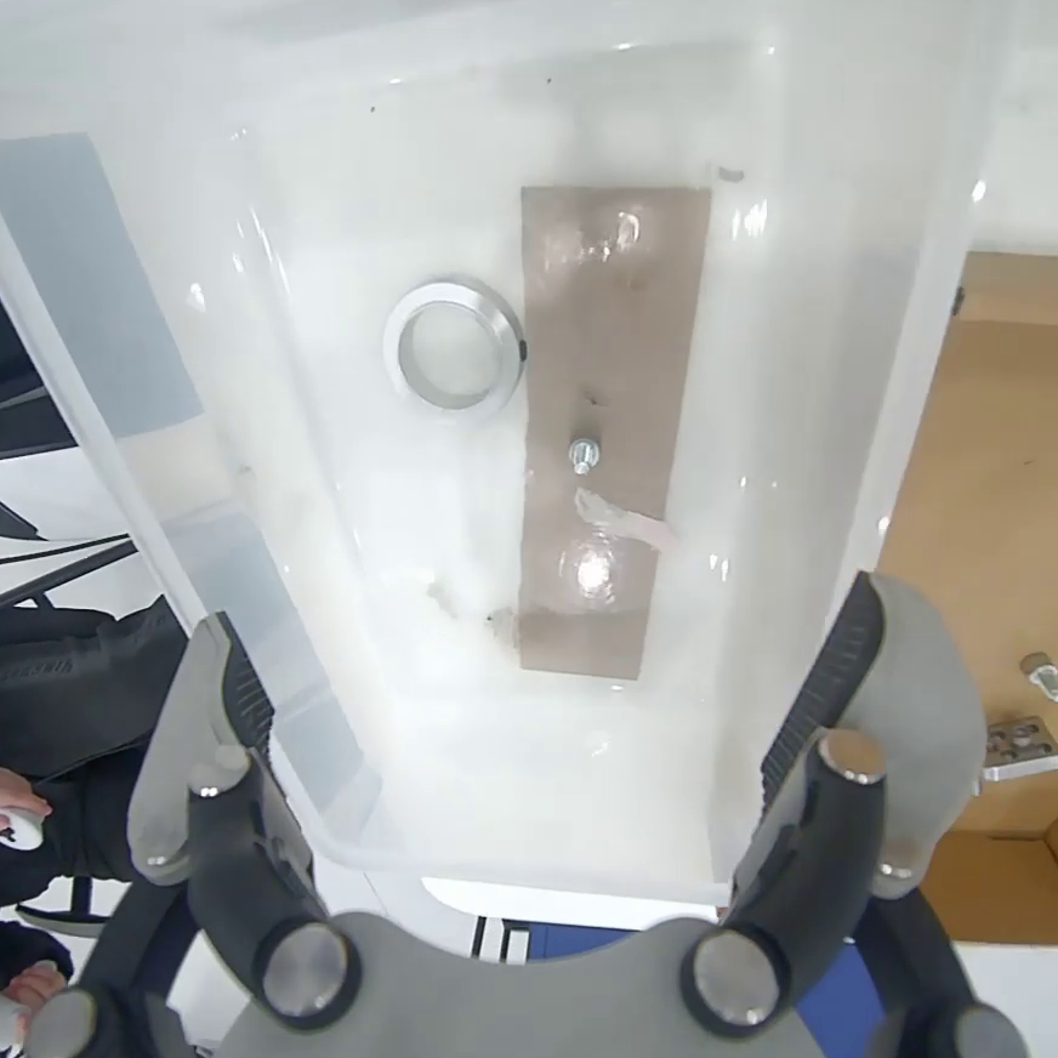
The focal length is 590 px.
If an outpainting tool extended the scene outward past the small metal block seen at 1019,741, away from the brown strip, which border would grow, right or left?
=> right
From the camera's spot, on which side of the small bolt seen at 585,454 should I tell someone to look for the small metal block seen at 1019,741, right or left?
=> right
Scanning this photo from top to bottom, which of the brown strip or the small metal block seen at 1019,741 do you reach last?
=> the small metal block
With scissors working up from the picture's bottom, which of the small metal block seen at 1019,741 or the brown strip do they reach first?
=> the small metal block
